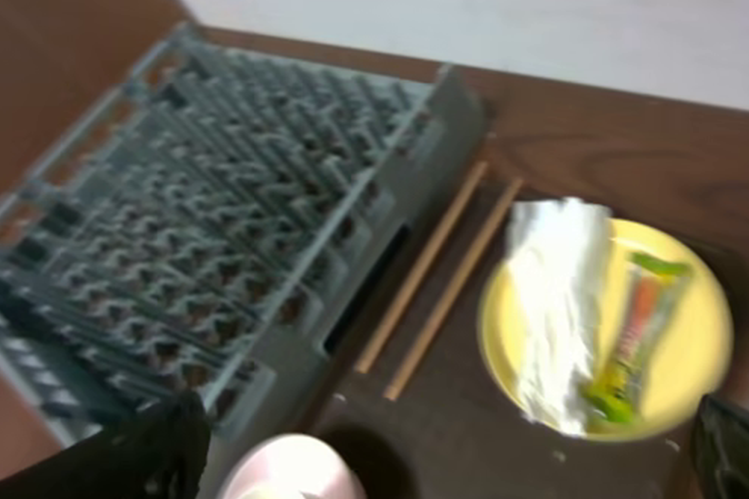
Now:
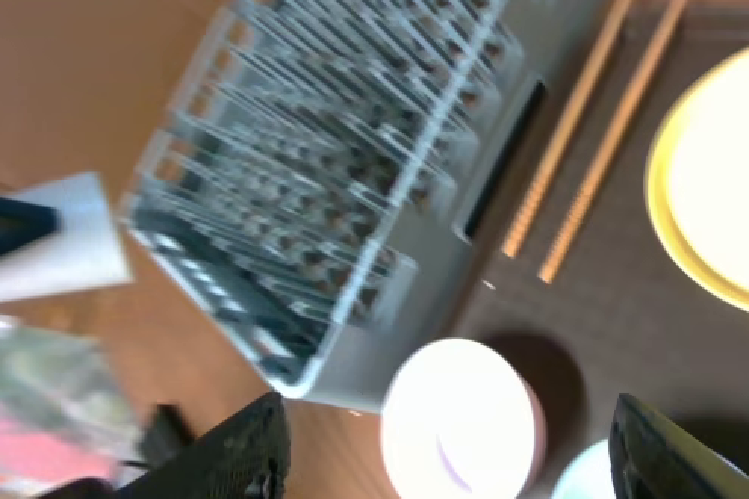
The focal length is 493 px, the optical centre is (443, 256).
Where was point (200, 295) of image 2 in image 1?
[25, 383]
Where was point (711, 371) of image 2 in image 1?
[514, 486]
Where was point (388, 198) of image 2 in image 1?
[257, 308]
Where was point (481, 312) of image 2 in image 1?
[331, 422]
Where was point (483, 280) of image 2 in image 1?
[336, 393]
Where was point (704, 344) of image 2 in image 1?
[510, 463]
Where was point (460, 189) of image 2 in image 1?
[326, 309]
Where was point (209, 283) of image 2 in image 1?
[38, 369]
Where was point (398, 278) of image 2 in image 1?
[257, 384]
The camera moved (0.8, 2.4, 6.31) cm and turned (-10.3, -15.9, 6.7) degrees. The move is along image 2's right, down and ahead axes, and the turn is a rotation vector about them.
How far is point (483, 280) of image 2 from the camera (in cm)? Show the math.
Match in image 1: (336, 393)
Lens distortion: small
Without the rotation = (336, 393) rotated by (10.3, 15.9, -6.7) degrees = (487, 302)
Parallax in y = 302 − 280 = 22 px
Pixels from centre = 302 − 256 = 46 px
Depth = (focal length × move down − pixels from centre × move ahead) / parallax = (493 × 2.4 − 46 × 6.31) / 22 = (1183.2 − 290.26) / 22 = 892.94 / 22 = 40.6 cm
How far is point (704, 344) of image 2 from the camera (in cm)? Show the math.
Match in image 1: (510, 463)
Lens distortion: small
Without the rotation = (510, 463) rotated by (10.3, 15.9, -6.7) degrees = (670, 360)
Parallax in x = 670 − 704 = -34 px
Pixels from centre = 670 − 443 = 227 px
Depth = (focal length × move right − pixels from centre × move ahead) / parallax = (493 × 0.8 − 227 × 6.31) / (-34) = (394.4 − 1432.37) / (-34) = -1037.97 / (-34) = 30.5 cm
